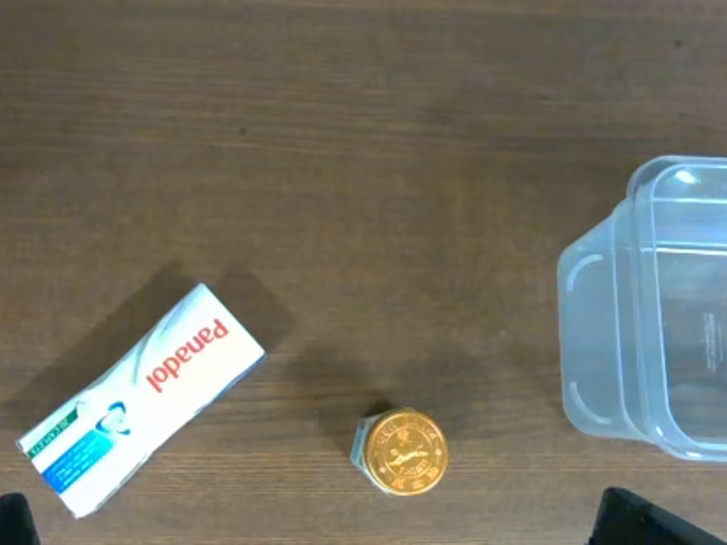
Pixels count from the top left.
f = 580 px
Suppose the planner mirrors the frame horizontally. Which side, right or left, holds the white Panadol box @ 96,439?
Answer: right
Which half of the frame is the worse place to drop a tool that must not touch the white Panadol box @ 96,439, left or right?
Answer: left
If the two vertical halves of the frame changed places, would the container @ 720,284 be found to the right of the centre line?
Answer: no
